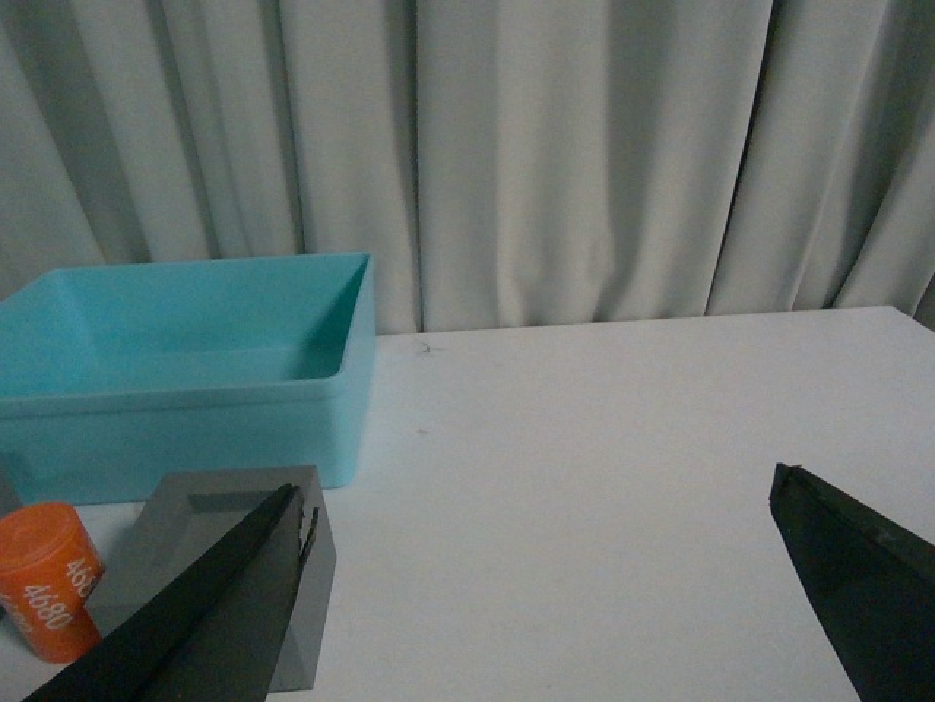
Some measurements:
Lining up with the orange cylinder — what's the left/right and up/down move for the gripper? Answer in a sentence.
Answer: 0.221 meters to the left and 0.167 meters down should do it.
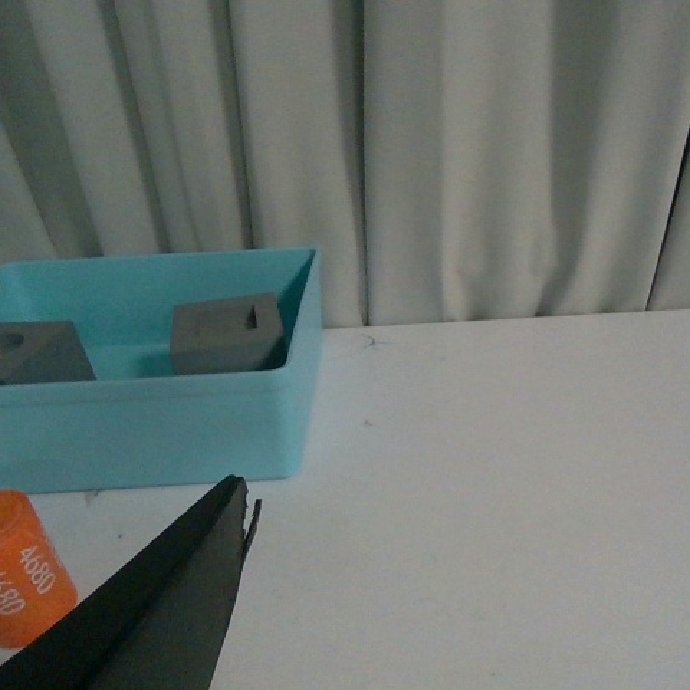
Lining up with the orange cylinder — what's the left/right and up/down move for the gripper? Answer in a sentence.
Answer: 0.220 meters to the left and 0.180 meters down should do it.
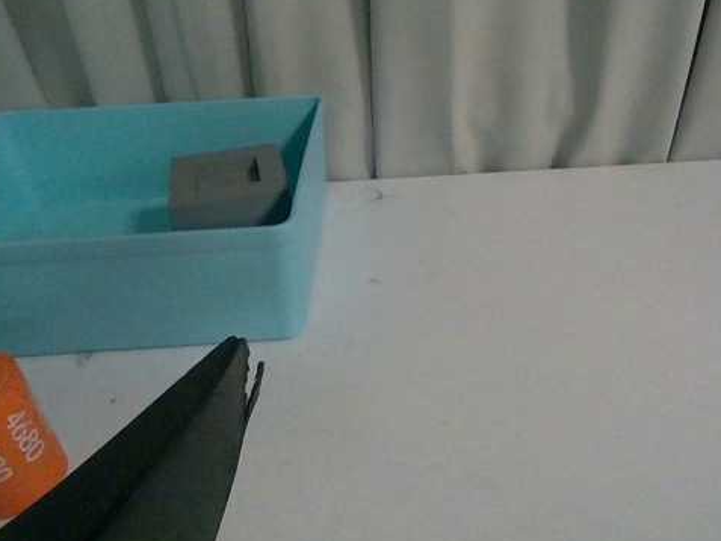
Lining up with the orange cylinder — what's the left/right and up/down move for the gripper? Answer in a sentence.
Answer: 0.220 meters to the left and 0.188 meters down should do it.
